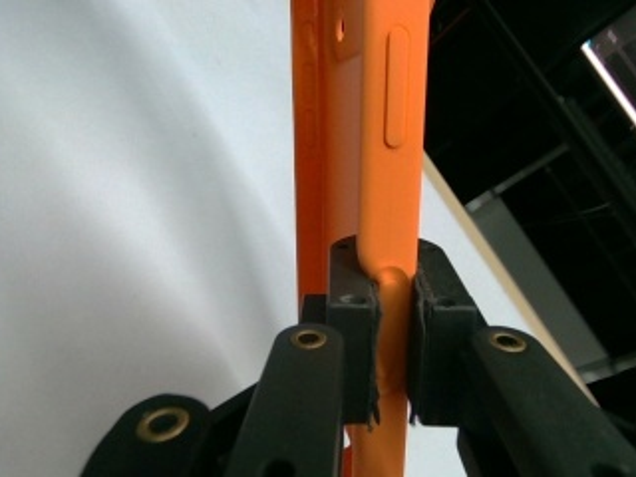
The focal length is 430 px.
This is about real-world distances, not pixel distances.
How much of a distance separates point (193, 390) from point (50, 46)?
0.163 metres

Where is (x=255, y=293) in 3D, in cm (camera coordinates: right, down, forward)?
(-2.9, 2.5, 20.3)

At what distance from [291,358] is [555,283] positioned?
5.498 feet

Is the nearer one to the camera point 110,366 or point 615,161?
point 110,366

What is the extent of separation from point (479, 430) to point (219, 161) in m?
0.195

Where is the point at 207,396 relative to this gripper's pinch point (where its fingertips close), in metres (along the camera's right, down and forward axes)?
(-0.055, 0.052, 0.051)

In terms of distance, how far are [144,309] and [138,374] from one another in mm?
24

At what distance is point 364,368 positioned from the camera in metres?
0.074

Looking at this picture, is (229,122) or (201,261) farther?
(229,122)

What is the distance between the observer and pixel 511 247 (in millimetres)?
1571

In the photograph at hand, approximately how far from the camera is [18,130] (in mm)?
167

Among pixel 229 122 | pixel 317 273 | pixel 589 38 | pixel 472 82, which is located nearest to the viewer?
pixel 317 273

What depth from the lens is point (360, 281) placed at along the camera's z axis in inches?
3.13

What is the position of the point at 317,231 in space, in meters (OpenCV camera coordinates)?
(0.000, -0.002, 0.139)

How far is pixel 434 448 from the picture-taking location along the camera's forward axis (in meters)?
0.227

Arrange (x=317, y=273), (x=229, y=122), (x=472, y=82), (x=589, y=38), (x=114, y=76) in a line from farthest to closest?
(x=472, y=82) > (x=589, y=38) > (x=229, y=122) > (x=114, y=76) > (x=317, y=273)

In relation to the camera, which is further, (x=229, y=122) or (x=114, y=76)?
(x=229, y=122)

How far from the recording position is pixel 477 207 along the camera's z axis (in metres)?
1.595

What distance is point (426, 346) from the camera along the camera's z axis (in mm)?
72

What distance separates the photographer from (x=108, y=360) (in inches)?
5.78

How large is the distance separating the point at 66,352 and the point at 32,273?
0.095 ft

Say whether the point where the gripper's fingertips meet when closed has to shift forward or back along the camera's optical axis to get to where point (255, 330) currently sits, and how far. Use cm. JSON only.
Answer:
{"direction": "forward", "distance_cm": 8.0}

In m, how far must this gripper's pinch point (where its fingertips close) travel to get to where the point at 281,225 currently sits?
0.132

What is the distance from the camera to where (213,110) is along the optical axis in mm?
249

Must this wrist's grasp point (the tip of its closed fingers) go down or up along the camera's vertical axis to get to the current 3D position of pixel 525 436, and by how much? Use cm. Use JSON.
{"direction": "down", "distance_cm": 1.7}

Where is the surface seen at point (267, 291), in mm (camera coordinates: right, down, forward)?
(-24, 25, 208)

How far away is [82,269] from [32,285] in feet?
0.053
